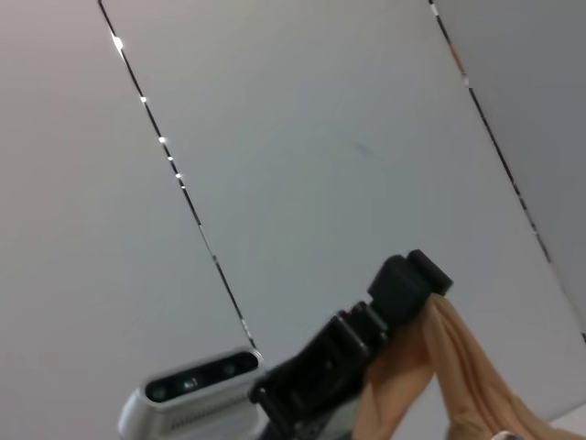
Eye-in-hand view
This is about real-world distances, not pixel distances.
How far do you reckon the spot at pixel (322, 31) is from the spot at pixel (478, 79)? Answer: 22.6 cm
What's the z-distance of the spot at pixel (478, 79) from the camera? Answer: 77.1 cm
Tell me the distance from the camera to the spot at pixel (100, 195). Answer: 73.9 cm
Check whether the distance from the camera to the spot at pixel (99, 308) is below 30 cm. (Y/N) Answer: N
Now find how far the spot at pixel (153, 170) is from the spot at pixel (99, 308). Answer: 19.4 cm
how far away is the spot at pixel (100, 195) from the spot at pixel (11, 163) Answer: 12.1 cm
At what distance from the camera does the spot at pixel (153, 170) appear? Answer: 74.7 cm
